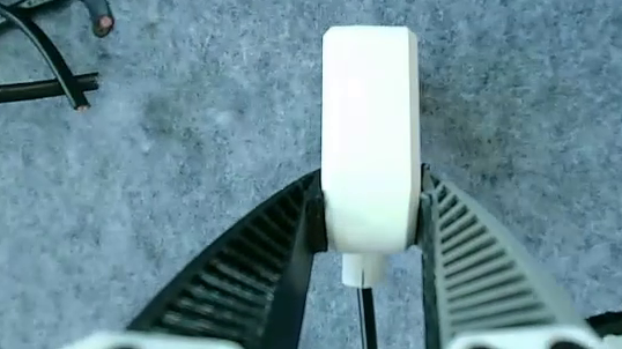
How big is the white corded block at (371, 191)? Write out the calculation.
Actual size ≈ 6.2 cm
Endpoints: (371, 27), (371, 286)
Apparent size = 286 - 27 = 259 px
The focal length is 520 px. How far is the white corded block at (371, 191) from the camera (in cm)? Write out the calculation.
Depth = focal length * actual size / apparent size = 520 * 6.2 / 259 = 12.4 cm
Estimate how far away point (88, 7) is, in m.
0.150
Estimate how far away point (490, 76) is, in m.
0.139
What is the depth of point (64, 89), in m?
0.149
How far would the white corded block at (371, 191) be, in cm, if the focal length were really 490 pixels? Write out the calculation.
Depth = focal length * actual size / apparent size = 490 * 6.2 / 259 = 11.7 cm
